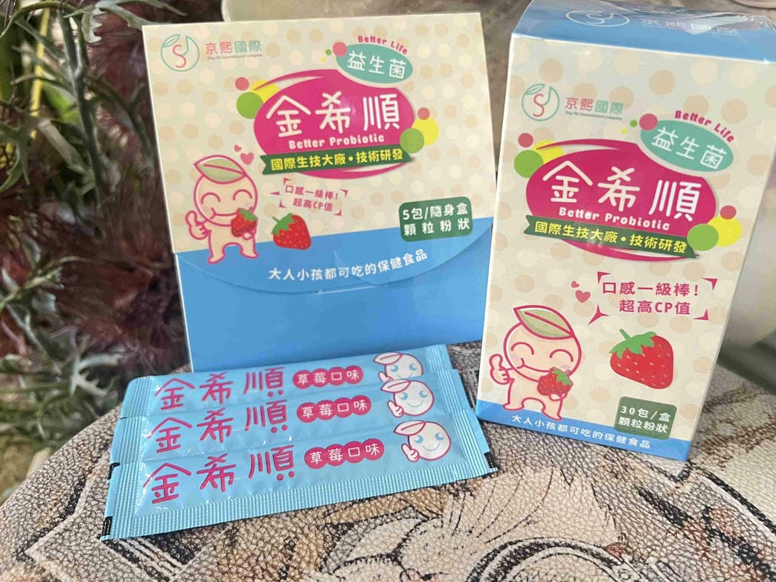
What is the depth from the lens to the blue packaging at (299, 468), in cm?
20.7
